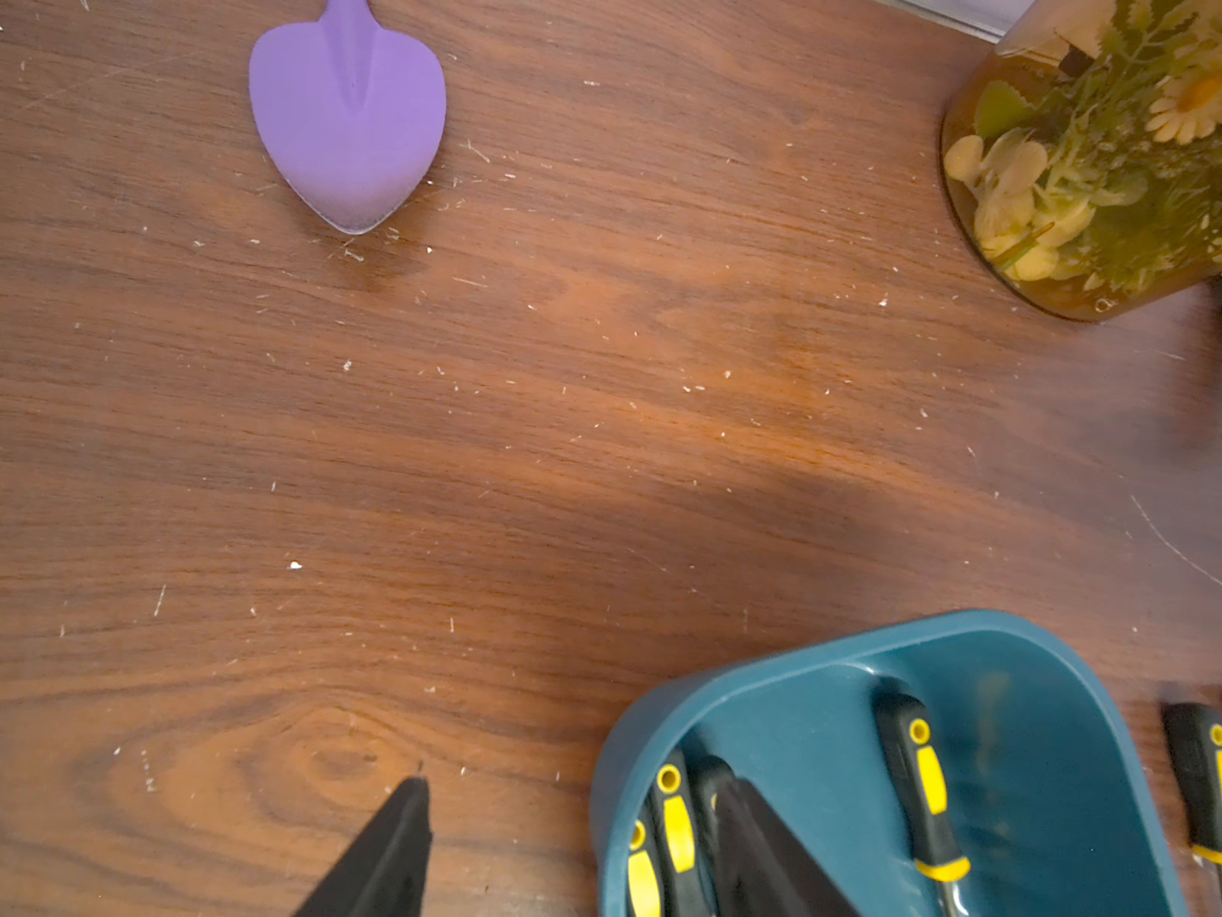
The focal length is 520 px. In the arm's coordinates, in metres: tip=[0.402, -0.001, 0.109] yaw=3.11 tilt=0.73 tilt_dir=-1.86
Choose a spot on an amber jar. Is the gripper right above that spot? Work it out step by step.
Amber jar: pixel (1123, 122)
Where the gripper would land: (511, 712)
Gap right in the picture: about 0.231 m
Gap up in the picture: about 0.210 m
Picture right, in the arm's axes = (cos(yaw), sin(yaw)) = (cos(3.11), sin(3.11)) = (-1.000, 0.032)
Picture up, in the arm's axes = (-sin(yaw), cos(yaw)) = (-0.032, -1.000)
Move = gap right * picture right + gap up * picture up = 0.231 * (-1.000, 0.032) + 0.210 * (-0.032, -1.000) = (-0.238, -0.203) m
New position = tip + move = (0.402, -0.001) + (-0.238, -0.203) = (0.164, -0.204) m
Length of the move = sqrt((-0.238)^2 + (-0.203)^2) = 0.313 m
Lined up (within 0.02 m)? 0.313 >= 0.02, so no
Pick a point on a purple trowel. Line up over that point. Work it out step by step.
Purple trowel: pixel (344, 81)
Where the gripper would land: (511, 712)
Gap right in the picture: about -0.072 m
Gap up in the picture: about 0.226 m
Picture right, in the arm's axes = (cos(yaw), sin(yaw)) = (cos(3.11), sin(3.11)) = (-1.000, 0.032)
Picture up, in the arm's axes = (-sin(yaw), cos(yaw)) = (-0.032, -1.000)
Move = gap right * picture right + gap up * picture up = -0.072 * (-1.000, 0.032) + 0.226 * (-0.032, -1.000) = (0.065, -0.228) m
New position = tip + move = (0.402, -0.001) + (0.065, -0.228) = (0.467, -0.229) m
Length of the move = sqrt(0.065^2 + (-0.228)^2) = 0.237 m
Already lined up (within 0.02 m)? 0.237 >= 0.02, so no
